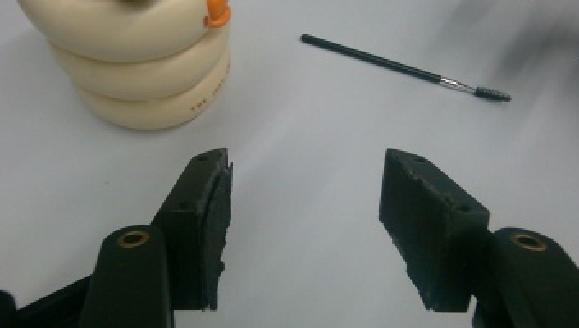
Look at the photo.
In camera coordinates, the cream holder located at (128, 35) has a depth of 153 millimeters.
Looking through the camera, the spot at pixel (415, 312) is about 211 millimeters away.
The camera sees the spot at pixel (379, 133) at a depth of 258 millimeters.
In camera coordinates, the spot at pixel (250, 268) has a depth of 206 millimeters.
